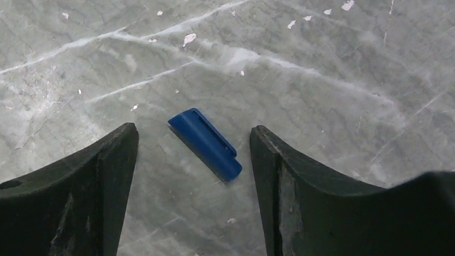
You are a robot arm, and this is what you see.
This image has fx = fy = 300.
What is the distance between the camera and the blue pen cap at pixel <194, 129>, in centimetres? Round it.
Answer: 14 centimetres
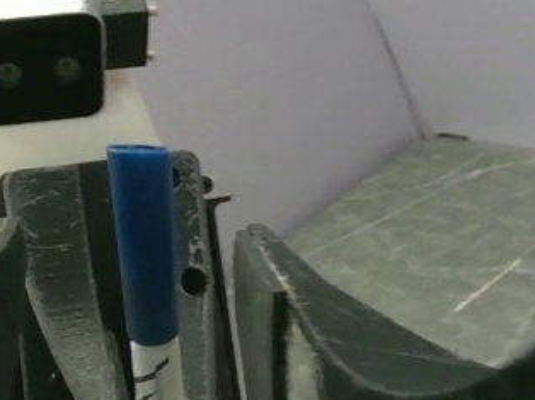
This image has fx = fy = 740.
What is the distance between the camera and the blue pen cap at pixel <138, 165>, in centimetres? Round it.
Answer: 14 centimetres
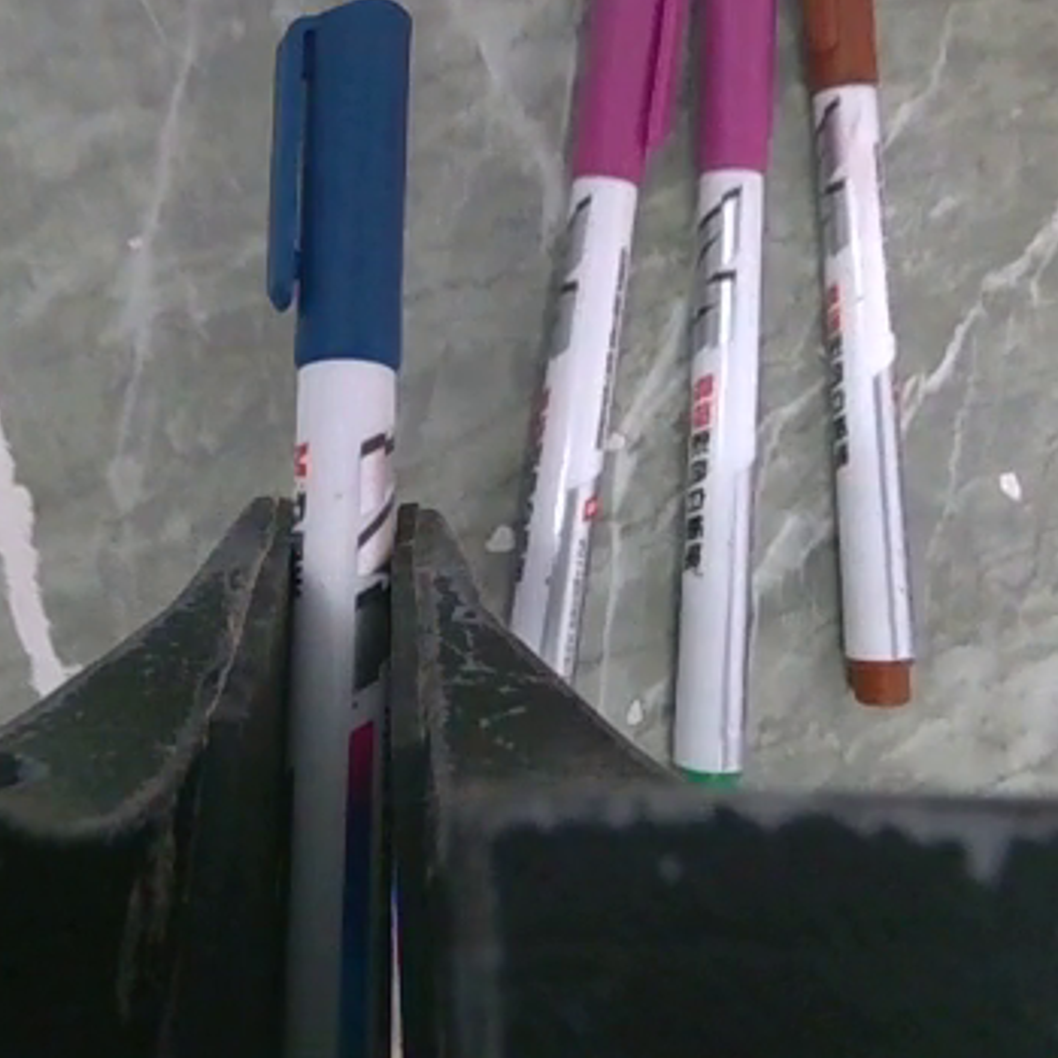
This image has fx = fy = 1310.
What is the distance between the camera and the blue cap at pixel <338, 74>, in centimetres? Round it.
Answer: 14 centimetres
